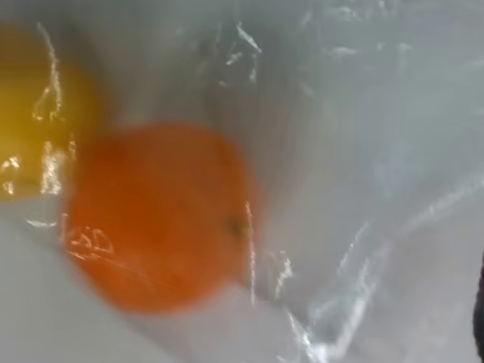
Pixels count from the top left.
* **end effector to the bag at (371, 56) axial:** 0.190 meters
* **L/R offset to the bag at (371, 56):** 0.082 meters to the right
